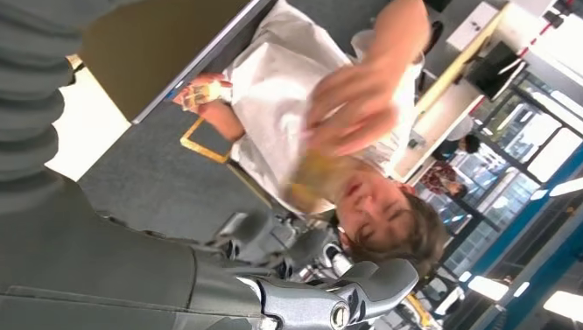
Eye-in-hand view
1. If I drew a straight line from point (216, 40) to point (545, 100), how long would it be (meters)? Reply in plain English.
The 3D distance between point (216, 40) and point (545, 100) comes to 6.16 m.
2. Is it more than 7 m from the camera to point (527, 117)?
no
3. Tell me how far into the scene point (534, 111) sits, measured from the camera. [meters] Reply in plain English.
Relative to the camera, point (534, 111) sits at a depth of 5.18 m.
